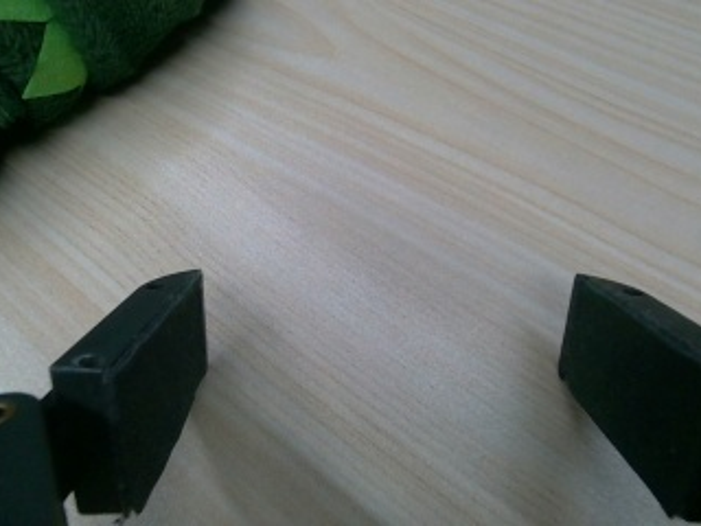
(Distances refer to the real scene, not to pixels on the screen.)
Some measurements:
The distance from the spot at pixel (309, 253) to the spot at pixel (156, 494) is 2.4 inches.
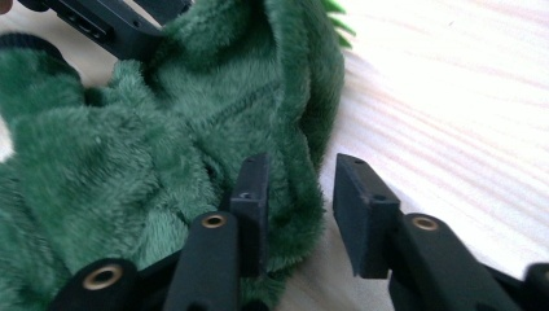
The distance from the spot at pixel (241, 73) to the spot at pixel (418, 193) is 3.9 inches.
